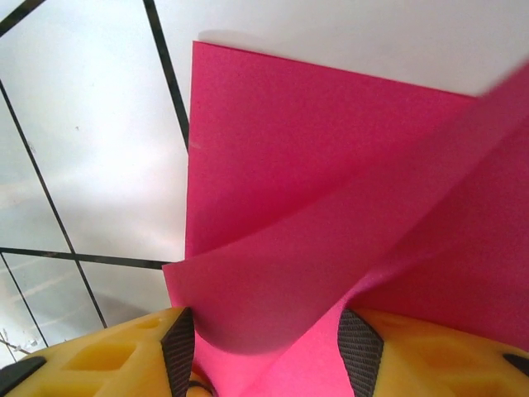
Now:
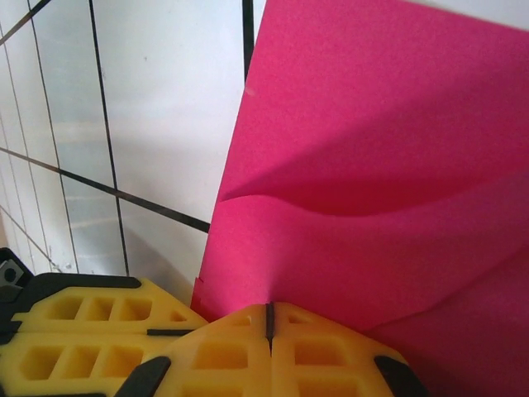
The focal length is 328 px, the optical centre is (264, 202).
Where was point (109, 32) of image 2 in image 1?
[29, 108]
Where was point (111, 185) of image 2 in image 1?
[67, 250]
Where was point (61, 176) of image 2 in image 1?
[2, 253]
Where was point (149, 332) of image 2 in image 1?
hidden
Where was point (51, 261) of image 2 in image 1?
[10, 344]
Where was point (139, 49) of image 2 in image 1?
[67, 121]
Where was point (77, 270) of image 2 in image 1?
[45, 343]
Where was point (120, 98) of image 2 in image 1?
[57, 168]
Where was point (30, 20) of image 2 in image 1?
out of view
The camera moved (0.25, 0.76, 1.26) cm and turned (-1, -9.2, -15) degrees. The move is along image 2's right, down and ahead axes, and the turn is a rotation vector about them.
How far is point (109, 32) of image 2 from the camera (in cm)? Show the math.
In image 1: (29, 108)
Lens distortion: small
Without the rotation = (29, 108) rotated by (1, 9.2, 15) degrees = (129, 64)
Shift in y = 64 - 32 = 32 px
Pixels from centre = 64 - 202 = -138 px
Depth = (focal length * move down - pixels from centre * move ahead) / shift = (328 * 0.76 - (-138) * 1.26) / 32 = (249.28 - (-173.88)) / 32 = 423.16 / 32 = 13.2 cm
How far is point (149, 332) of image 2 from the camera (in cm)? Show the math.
In image 1: hidden, so can't triangulate
Depth ~ 10.6 cm
